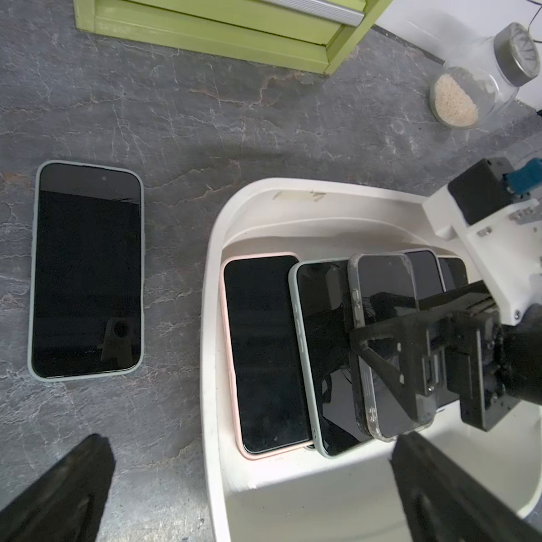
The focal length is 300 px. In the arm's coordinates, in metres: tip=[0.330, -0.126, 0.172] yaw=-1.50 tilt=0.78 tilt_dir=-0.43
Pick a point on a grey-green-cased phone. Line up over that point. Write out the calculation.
Grey-green-cased phone: at (85, 270)
Where the gripper would land: (162, 380)
Error right in the picture ~ -0.062 m
Error up in the picture ~ 0.078 m
Picture right, in the arm's axes = (cos(yaw), sin(yaw)) = (cos(-1.50), sin(-1.50)) = (0.071, -0.997)
Picture up, in the arm's axes = (-sin(yaw), cos(yaw)) = (0.997, 0.071)
Move = error right * picture right + error up * picture up = -0.062 * (0.071, -0.997) + 0.078 * (0.997, 0.071) = (0.073, 0.067) m
Goal = tip + move = (0.330, -0.126) + (0.073, 0.067) = (0.403, -0.059) m
Distance to move = sqrt(0.073**2 + 0.067**2) = 0.099 m
Already lined up (within 0.02 m)? 0.099 >= 0.02, so no
